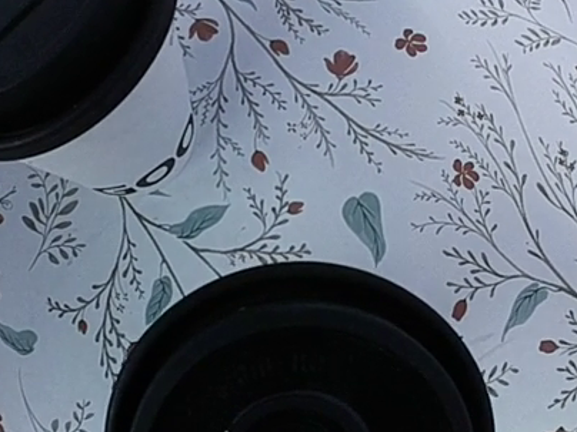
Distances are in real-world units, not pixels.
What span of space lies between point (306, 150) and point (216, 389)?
152 mm

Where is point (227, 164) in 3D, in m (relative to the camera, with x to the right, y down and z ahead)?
(-0.028, -0.024, 0.225)

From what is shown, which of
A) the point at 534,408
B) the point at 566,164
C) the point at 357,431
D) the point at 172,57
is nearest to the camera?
the point at 357,431

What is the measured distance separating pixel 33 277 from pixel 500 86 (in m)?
0.255

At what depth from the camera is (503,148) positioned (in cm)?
22.4

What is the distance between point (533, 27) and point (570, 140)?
0.069 metres

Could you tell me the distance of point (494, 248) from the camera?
21.4cm

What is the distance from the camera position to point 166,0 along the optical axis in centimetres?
11.7

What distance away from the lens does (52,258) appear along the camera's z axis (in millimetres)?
217

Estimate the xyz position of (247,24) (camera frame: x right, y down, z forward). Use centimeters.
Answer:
(-2.1, -10.0, 24.1)

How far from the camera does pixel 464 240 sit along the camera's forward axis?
21.5cm

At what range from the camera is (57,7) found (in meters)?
0.106

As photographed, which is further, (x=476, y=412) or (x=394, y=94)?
(x=394, y=94)

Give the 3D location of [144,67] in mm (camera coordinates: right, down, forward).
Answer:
(-37, -39, 118)

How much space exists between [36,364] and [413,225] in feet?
0.627

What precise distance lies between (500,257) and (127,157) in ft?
0.552

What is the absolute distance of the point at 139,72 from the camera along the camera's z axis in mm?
117

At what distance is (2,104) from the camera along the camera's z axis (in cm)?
10.5

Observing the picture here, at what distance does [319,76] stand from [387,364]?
17.4cm

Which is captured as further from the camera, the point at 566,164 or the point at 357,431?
the point at 566,164

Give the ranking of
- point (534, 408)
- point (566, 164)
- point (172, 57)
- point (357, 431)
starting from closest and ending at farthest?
point (357, 431) → point (172, 57) → point (534, 408) → point (566, 164)

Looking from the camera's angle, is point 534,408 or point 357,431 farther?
point 534,408

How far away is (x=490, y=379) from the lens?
0.661 ft
